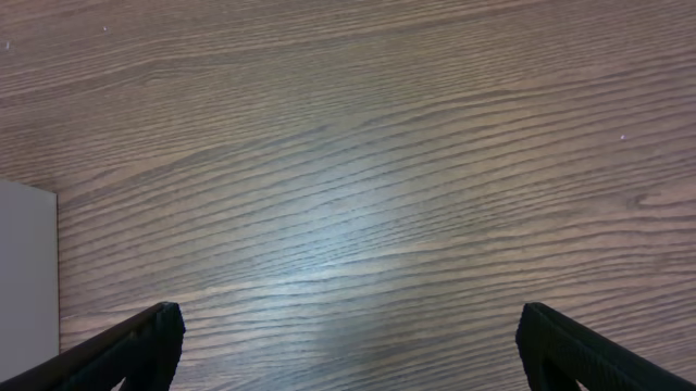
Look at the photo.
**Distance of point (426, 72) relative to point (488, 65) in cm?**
5.8 cm

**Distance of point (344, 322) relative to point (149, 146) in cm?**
22.9 cm

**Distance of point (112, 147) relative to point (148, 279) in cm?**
12.6 cm

